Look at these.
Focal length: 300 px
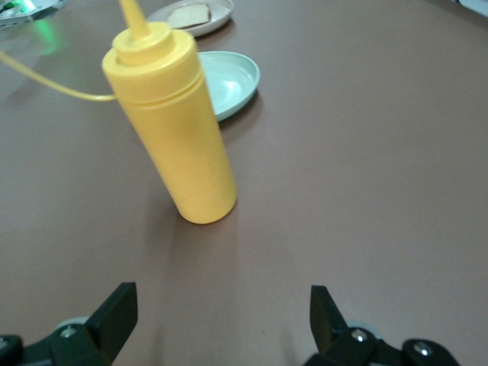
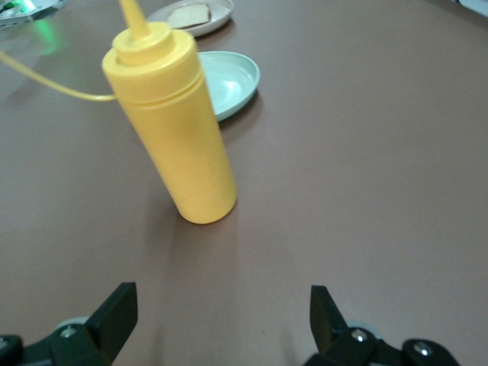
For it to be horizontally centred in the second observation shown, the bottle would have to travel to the right.
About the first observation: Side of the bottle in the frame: left.
